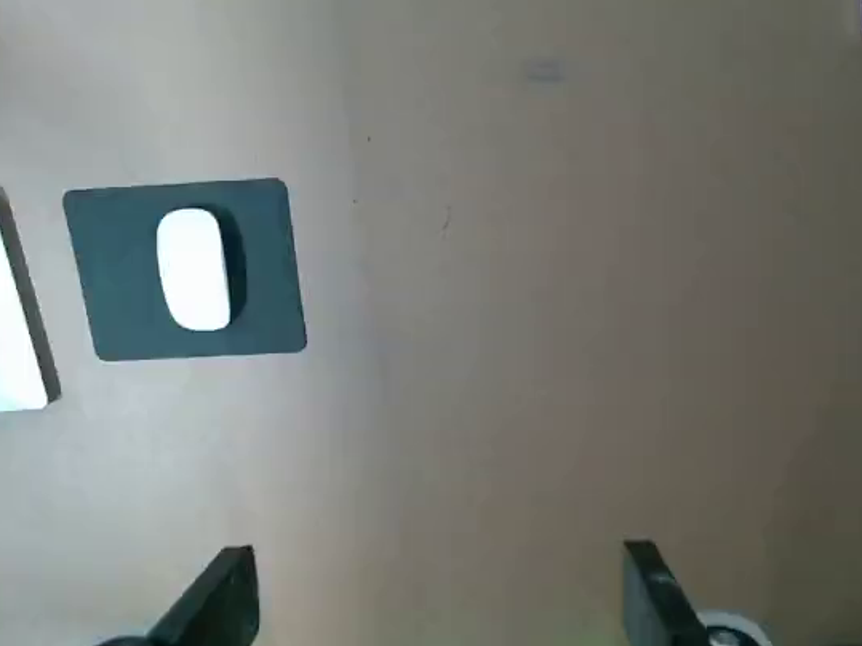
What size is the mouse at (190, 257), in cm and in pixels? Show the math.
Real size ≈ 11.3 cm
Edges: (183, 208), (201, 330)
Size in the image = √((201 − 183)² + (330 − 208)²) = 123 px
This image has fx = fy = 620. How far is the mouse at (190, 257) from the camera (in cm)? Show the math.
Depth = focal length × real size / size in the image = 620 × 11.3 / 123 = 57.0 cm
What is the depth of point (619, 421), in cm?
61.3
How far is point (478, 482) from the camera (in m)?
0.63
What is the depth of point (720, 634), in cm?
9.7
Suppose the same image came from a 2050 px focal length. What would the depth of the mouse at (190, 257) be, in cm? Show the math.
Depth = focal length × real size / size in the image = 2050 × 11.3 / 123 = 188.3 cm
